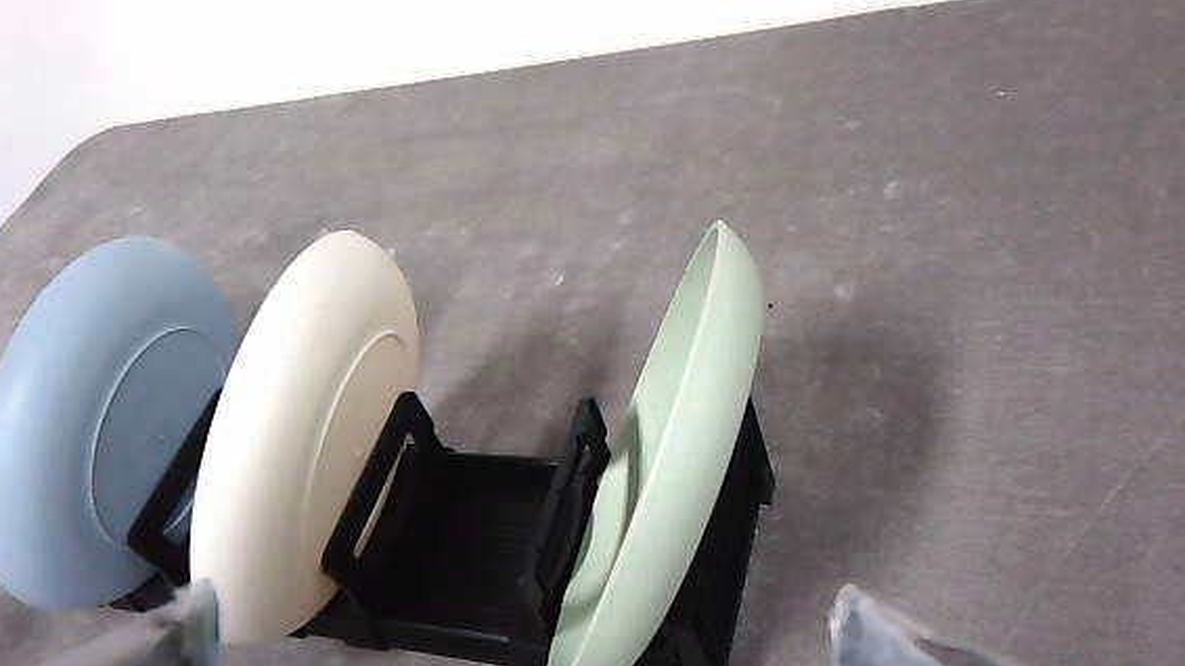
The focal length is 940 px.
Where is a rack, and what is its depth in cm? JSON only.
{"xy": [476, 543], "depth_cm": 49.9}
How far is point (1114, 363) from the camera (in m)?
0.44
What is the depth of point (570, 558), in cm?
42.1
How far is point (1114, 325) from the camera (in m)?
0.45
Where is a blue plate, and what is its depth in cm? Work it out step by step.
Position in the image: (97, 426)
Endpoints: (25, 603), (158, 241)
Apparent size = √((158 − 25)² + (603 − 241)²) = 386 px
Real size ≈ 18.2 cm
Depth = focal length × real size / apparent size = 940 × 18.2 / 386 = 44.3 cm
